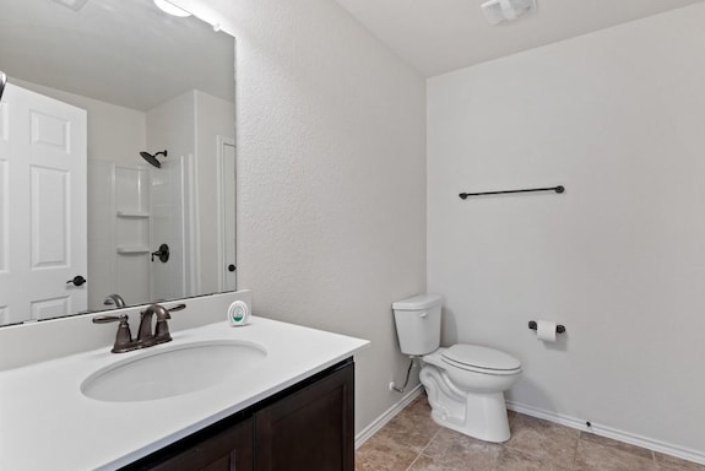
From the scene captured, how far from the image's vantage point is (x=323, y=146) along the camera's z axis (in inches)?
69.5

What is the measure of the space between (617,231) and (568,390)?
976mm

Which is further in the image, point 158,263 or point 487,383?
point 487,383

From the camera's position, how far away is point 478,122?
2462 mm

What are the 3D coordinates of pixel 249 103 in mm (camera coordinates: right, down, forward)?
(-398, -509, 1408)

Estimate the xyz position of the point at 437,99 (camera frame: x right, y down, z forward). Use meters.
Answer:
(0.61, -0.97, 2.63)

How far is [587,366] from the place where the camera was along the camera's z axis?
2.11 m

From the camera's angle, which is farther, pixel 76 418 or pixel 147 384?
pixel 147 384

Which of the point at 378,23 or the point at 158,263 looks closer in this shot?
the point at 158,263

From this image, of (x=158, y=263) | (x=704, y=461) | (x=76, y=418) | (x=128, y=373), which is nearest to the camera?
(x=76, y=418)

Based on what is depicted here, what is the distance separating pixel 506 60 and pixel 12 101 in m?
2.48

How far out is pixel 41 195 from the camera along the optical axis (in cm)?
91

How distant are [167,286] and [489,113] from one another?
2186 millimetres

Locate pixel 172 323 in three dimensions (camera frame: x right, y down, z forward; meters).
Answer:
(-0.57, 0.28, 1.14)

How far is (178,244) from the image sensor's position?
1.21 meters

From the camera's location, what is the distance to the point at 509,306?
2.34m

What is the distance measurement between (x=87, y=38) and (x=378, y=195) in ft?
4.86

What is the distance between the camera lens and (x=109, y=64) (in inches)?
42.4

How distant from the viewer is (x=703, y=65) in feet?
5.99

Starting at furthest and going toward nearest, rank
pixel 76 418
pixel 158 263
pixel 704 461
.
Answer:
pixel 704 461 → pixel 158 263 → pixel 76 418

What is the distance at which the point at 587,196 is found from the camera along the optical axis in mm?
2102

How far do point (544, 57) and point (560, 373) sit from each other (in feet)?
6.30

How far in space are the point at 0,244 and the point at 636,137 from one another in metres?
2.67
